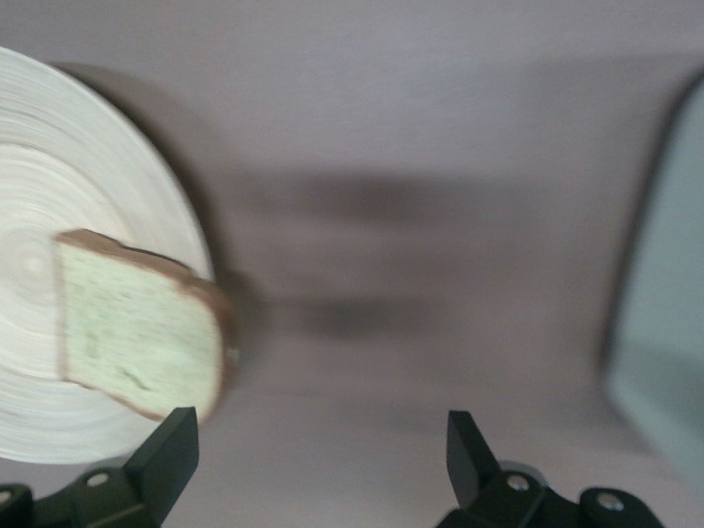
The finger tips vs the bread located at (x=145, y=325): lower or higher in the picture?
lower
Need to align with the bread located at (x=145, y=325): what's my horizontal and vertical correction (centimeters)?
left: 12.8; up: 0.6
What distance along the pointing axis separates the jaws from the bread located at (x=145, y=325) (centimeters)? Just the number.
12.1
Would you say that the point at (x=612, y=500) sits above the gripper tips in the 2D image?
no
